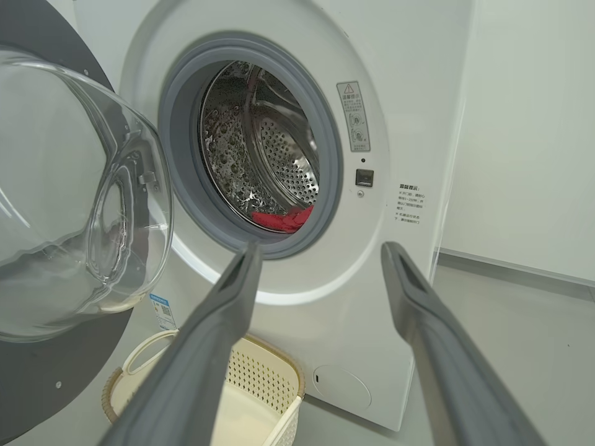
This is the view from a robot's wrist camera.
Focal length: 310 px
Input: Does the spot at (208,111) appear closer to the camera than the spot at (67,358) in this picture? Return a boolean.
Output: false
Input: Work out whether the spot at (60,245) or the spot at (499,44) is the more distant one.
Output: the spot at (499,44)
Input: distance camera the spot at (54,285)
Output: 11.0 inches
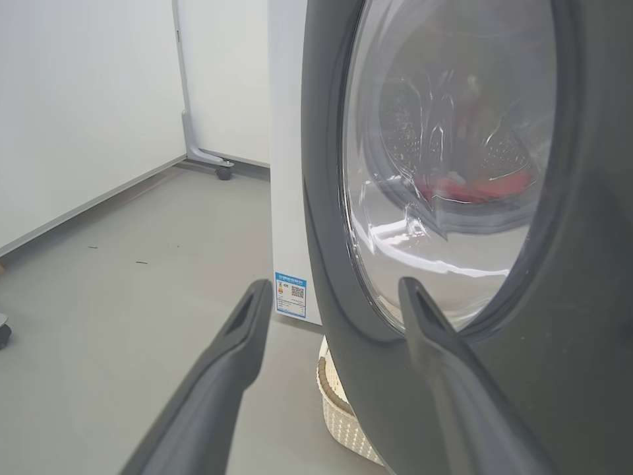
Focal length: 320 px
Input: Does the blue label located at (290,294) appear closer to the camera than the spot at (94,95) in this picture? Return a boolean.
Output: true
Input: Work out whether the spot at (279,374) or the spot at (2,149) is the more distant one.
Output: the spot at (2,149)
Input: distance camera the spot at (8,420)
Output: 15.1 inches
